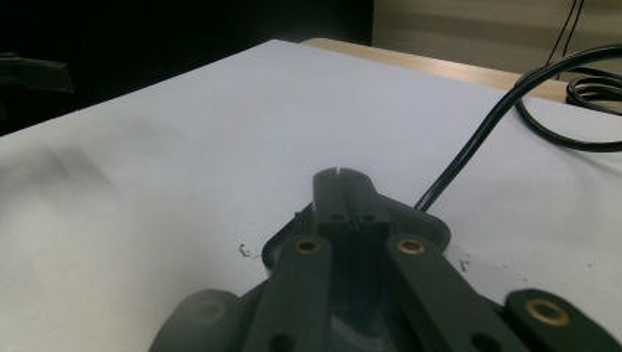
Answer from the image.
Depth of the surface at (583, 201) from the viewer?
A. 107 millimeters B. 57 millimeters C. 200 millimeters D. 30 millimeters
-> C. 200 millimeters
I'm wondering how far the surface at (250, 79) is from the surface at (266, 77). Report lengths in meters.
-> 0.022 meters
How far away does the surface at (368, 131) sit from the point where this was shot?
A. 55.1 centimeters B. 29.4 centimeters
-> B. 29.4 centimeters
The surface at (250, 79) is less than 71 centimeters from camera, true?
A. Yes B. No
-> A. Yes
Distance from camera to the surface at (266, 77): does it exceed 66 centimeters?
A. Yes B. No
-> B. No
